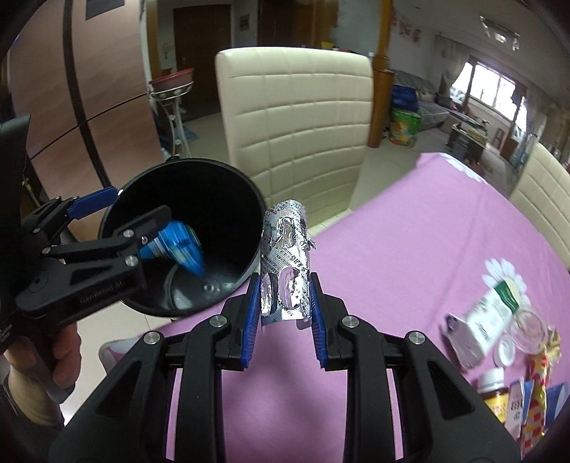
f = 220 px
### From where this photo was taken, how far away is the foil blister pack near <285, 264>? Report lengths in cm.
11.0 centimeters or so.

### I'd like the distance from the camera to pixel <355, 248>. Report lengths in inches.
About 9.3 inches from the camera.

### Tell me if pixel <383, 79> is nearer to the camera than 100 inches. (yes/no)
Yes.

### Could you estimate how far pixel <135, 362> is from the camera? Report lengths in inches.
Roughly 2.0 inches from the viewpoint.

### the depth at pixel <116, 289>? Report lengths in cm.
Maybe 9.4 centimeters.

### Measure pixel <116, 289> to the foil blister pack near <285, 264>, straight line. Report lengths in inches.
Somewhere around 3.9 inches.

